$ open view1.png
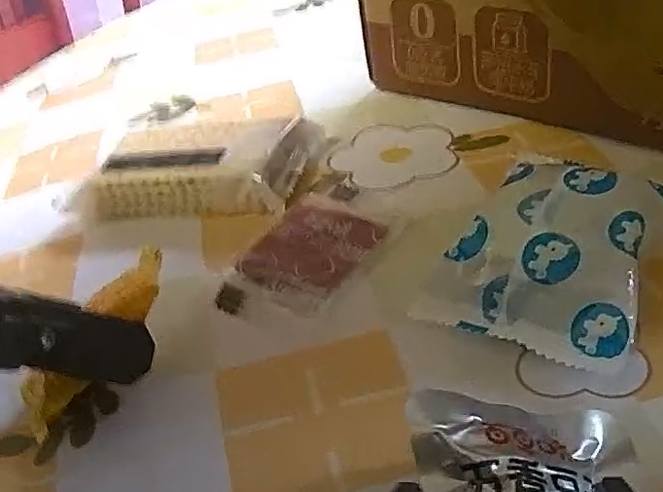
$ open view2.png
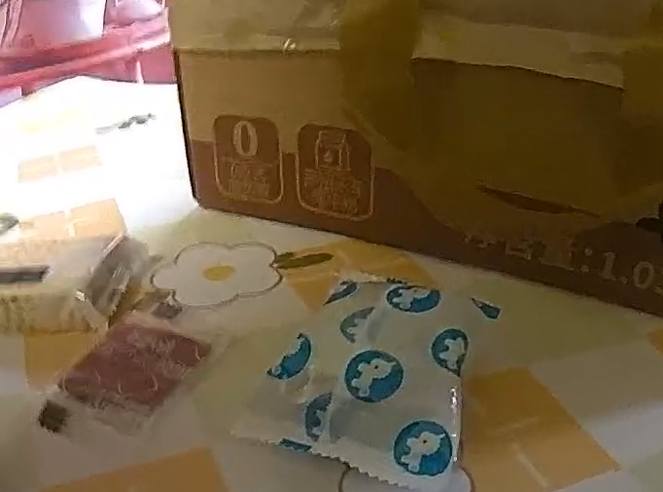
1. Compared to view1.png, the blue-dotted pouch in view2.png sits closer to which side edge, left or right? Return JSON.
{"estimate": "left"}
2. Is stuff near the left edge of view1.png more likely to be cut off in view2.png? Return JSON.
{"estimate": "yes"}
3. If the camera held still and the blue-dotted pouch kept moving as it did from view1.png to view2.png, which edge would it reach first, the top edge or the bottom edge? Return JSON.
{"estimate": "the bottom edge"}
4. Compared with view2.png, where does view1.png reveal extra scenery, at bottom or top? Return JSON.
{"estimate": "bottom"}
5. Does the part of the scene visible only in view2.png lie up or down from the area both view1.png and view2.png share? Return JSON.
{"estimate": "up"}
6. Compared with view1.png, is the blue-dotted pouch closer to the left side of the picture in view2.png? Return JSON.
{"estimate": "yes"}
